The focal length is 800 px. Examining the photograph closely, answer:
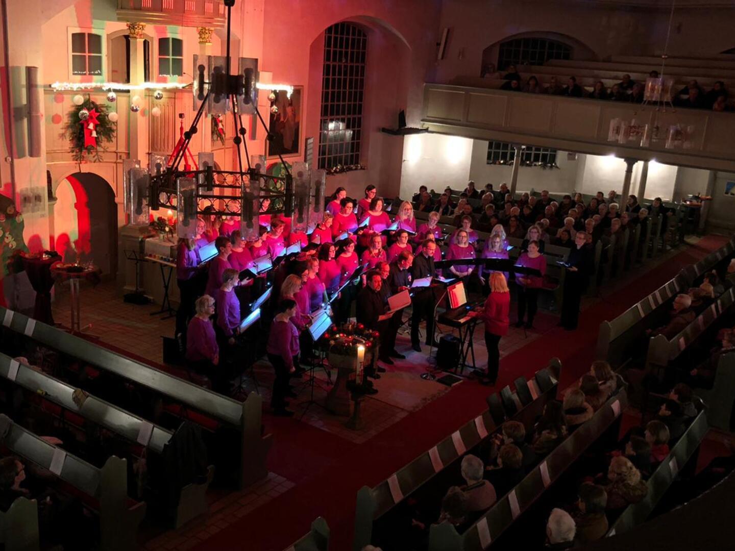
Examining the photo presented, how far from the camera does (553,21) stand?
75.8 ft

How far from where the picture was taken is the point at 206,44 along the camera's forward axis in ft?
47.7

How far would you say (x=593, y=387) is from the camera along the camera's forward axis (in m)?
8.36

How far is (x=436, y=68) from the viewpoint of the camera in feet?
72.2

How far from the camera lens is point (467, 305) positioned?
1158cm

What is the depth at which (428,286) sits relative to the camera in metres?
12.7

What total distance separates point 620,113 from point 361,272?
9.51 meters

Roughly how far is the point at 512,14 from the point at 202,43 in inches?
440

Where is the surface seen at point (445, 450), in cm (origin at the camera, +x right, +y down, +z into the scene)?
(71, 159, 727)

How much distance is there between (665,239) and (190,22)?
13.1 meters

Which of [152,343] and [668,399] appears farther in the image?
[152,343]

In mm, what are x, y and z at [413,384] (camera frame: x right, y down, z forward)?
(643, 1548, 11296)

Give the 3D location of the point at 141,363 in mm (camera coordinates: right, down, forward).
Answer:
(-2490, 969, 8681)

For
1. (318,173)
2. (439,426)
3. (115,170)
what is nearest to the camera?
(318,173)

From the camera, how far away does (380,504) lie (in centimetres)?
654

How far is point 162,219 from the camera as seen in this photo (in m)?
14.1

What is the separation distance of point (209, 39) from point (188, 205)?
815 cm

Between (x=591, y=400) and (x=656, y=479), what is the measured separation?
1.57 meters

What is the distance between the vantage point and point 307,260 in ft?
36.1

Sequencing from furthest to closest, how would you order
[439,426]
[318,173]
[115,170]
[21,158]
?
[115,170]
[21,158]
[439,426]
[318,173]

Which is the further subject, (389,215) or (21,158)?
(389,215)

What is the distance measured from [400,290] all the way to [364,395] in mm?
2285
